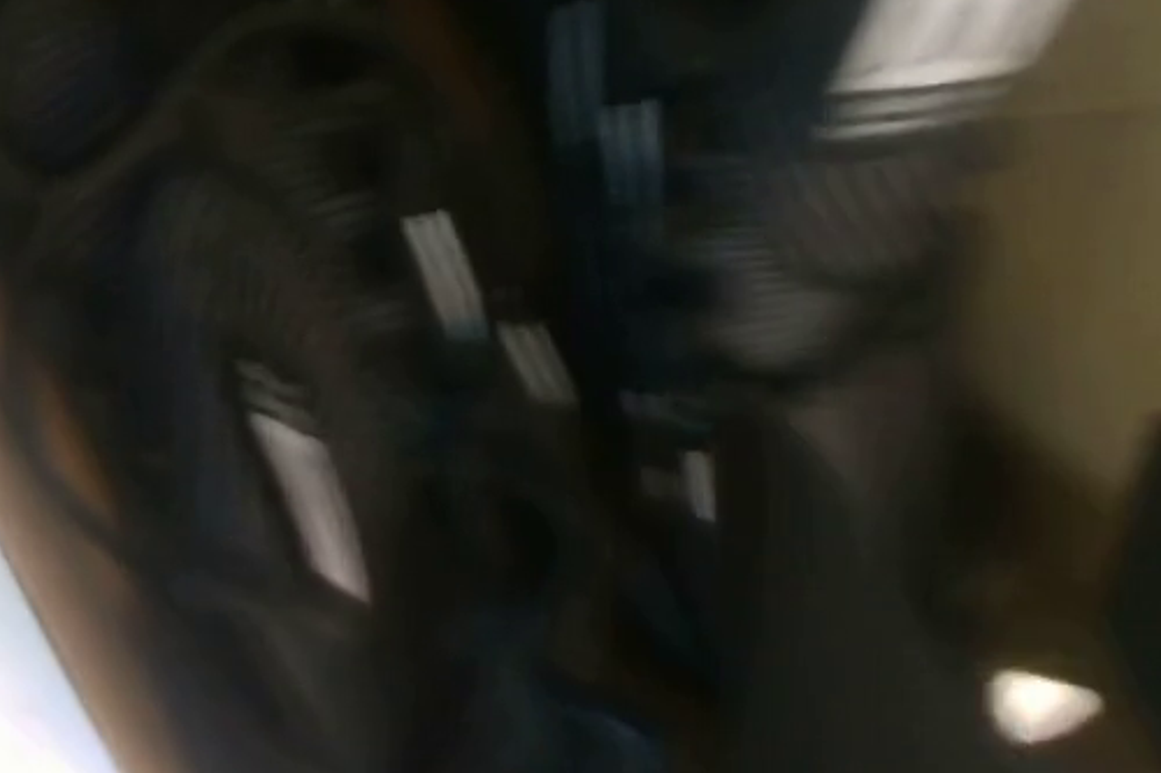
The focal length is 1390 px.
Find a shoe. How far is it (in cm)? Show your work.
Location: (121, 54)
Opposite edges: (11, 345), (468, 134)
Size in the image = sqrt((468 - 11)^2 + (345 - 134)^2) = 503 px
Physical size: about 9.2 cm
Distance from the camera = focal length * physical size / size in the image = 1390 * 9.2 / 503 = 25.4 cm
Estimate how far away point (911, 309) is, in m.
0.281
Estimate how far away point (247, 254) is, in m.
0.237
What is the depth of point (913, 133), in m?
0.245
